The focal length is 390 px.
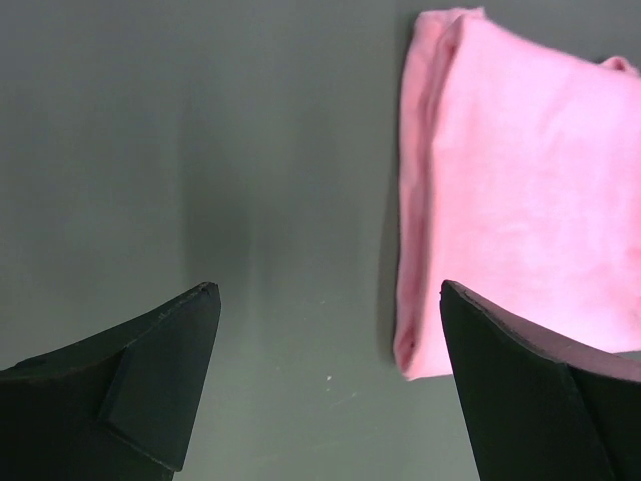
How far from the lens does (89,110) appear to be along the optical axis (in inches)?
6.37

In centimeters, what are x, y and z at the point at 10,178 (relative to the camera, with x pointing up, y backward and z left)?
(2.5, -15.4, 12.5)

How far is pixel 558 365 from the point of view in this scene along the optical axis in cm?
7.3

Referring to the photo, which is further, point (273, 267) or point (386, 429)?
point (386, 429)

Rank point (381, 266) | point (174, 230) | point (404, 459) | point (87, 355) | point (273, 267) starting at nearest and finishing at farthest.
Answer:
point (87, 355) → point (174, 230) → point (273, 267) → point (381, 266) → point (404, 459)

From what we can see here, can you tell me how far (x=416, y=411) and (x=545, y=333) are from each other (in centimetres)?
17.9

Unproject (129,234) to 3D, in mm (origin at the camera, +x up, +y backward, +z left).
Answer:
(3, -173, 87)

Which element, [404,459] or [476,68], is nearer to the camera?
[476,68]

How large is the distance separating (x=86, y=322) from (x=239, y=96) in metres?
0.123

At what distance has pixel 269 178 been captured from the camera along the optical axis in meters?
0.196

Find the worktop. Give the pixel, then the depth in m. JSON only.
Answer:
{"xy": [99, 120], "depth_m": 0.164}

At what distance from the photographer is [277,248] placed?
202mm

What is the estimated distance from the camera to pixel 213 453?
20.0cm

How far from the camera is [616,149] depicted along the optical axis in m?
0.260

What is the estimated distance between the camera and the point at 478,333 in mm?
110

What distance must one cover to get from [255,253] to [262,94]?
0.078 meters

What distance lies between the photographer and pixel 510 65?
210mm
